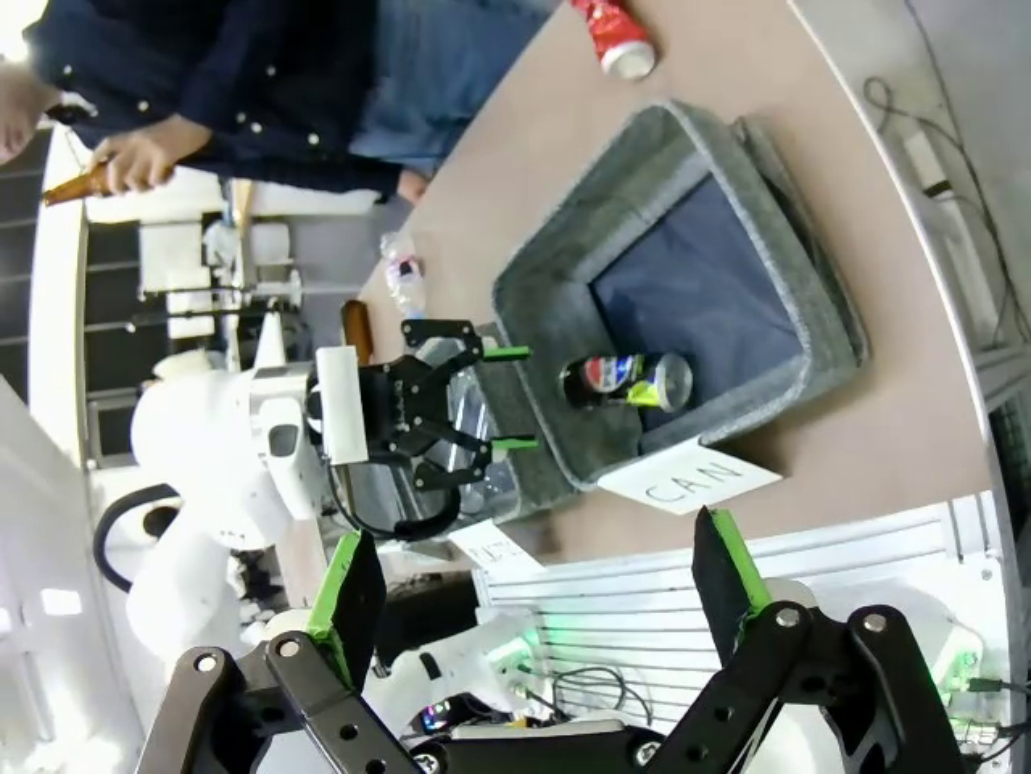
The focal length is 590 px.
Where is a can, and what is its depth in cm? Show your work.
Location: (629, 379)
Opposite edges: (625, 357), (625, 403)
Apparent size = 403 − 357 = 46 px
True size ≈ 4.1 cm
Distance = focal length × true size / apparent size = 590 × 4.1 / 46 = 52.6 cm
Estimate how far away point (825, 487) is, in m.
0.407
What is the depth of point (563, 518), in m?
0.699
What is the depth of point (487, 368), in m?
0.639
